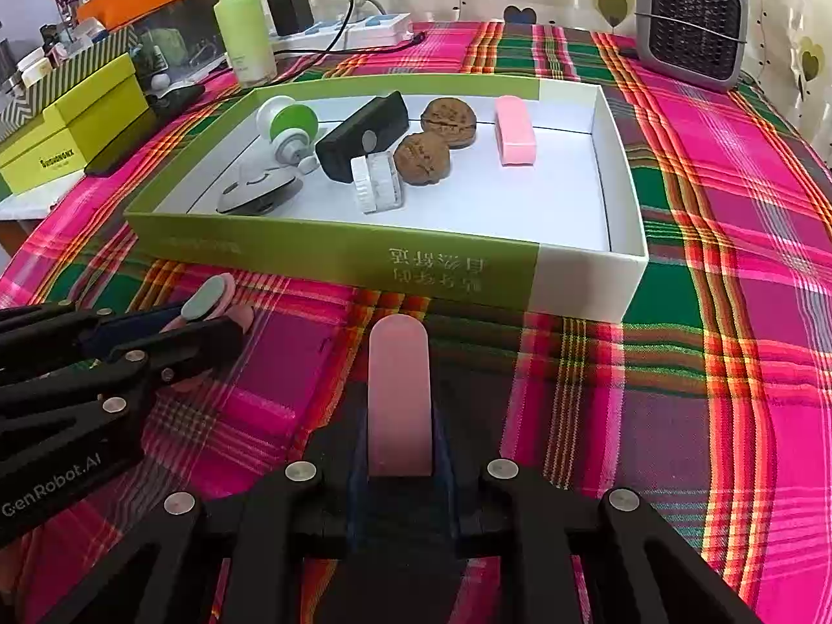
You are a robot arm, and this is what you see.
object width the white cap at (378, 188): 0.8 inches
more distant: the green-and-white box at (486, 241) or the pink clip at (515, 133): The pink clip
